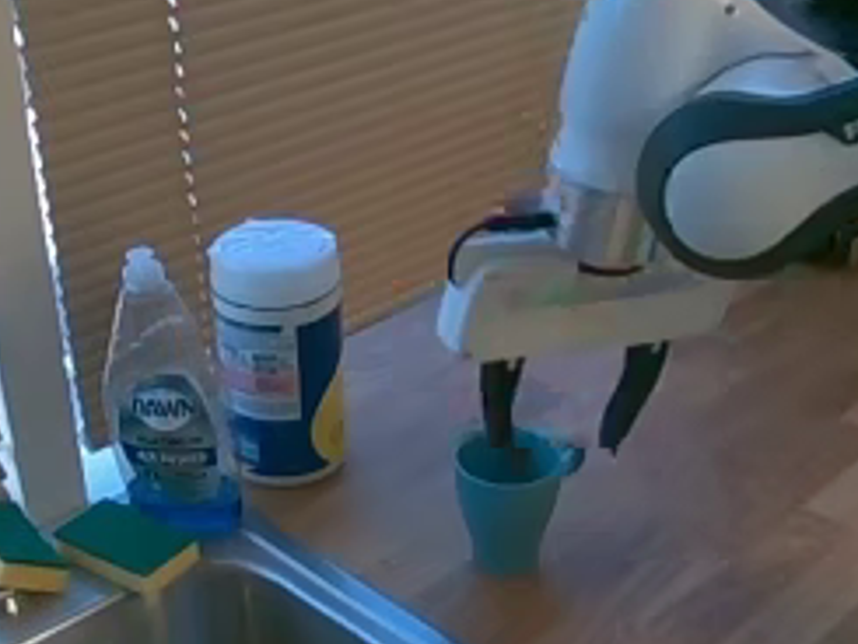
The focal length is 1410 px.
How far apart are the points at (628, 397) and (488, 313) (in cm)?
14.9
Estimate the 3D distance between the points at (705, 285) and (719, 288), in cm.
1.0
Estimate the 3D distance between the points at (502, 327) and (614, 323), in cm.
8.1
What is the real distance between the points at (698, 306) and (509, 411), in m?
0.144
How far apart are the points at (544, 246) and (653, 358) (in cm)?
13.9
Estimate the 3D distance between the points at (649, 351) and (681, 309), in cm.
3.9
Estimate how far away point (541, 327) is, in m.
0.907
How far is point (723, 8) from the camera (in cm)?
78.5
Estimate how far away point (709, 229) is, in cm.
72.6
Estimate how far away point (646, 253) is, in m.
0.867
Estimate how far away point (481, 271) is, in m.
0.867
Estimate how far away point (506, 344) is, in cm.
90.6
